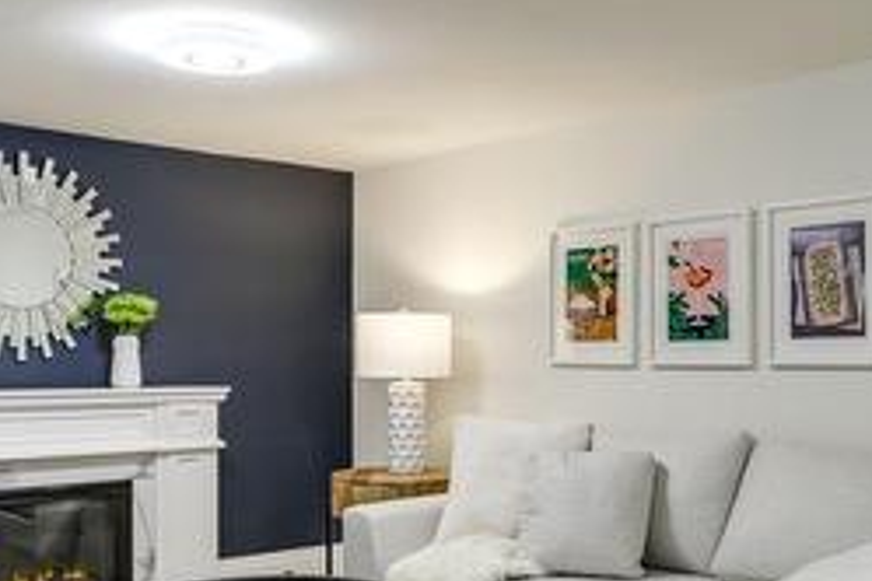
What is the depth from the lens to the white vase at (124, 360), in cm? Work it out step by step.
Edges: (126, 332), (126, 389)
Physical size parallel to the image plane ≈ 25.2 cm
Size in pixels = 389 - 332 = 57 px
Focal length ≈ 1080 px
Distance from the camera = focal length * physical size / size in pixels = 1080 * 25.2 / 57 = 477.5 cm
